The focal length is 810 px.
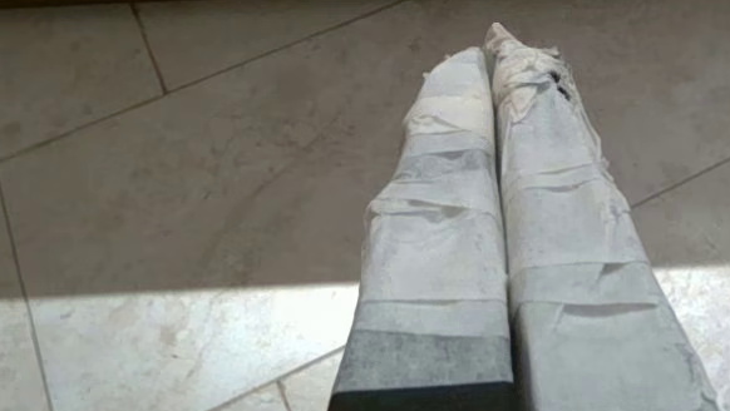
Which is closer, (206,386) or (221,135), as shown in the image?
(206,386)

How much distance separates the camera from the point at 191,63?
2.945 feet

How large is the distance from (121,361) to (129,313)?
0.143 ft

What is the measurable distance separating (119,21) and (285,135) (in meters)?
0.256

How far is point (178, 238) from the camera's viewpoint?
31.74 inches

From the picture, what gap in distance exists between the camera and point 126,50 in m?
0.913

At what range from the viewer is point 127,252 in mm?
805

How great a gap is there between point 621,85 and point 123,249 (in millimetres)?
527

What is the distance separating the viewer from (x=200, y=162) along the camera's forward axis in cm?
84.1

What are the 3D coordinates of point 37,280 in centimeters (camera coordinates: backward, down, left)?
(-80.1, 6.8, 30.6)

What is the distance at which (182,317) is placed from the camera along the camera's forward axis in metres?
0.769

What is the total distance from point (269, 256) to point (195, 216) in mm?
88

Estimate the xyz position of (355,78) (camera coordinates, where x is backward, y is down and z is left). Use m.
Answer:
(-0.867, -0.137, 0.008)

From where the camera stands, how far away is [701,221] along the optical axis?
75.7 cm

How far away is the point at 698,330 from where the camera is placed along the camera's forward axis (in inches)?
28.11

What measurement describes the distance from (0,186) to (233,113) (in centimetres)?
24.2

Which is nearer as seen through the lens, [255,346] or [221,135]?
[255,346]

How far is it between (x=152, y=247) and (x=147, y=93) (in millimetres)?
182

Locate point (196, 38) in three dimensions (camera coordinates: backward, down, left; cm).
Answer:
(-91.1, -18.9, 18.7)

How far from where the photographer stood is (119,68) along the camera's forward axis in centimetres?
90.3
